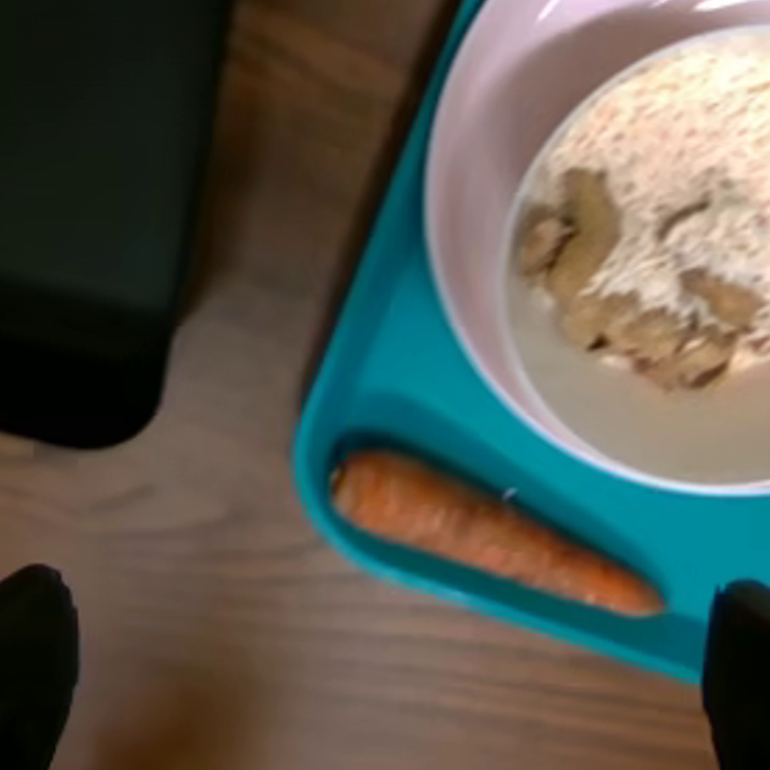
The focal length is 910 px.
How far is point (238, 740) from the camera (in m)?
0.354
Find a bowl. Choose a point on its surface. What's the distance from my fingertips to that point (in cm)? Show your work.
Where the fingertips would meet: pixel (384, 616), depth: about 9.5 cm
Bowl: pixel (746, 433), depth: about 25.5 cm
Forward = object depth - fingertip depth = 25.5 - 9.5 = 16.0 cm
Right of the fingertips: about 10.0 cm
Down from the fingertips: about 0.5 cm
Straight-line distance = sqrt(forward^2 + right^2 + down^2) = sqrt(16.0^2 + 10.0^2 + 0.5^2) = 18.9 cm
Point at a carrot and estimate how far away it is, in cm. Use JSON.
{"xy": [400, 500], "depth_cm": 27.6}
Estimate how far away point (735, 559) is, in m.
0.311
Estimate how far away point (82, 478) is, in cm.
31.1
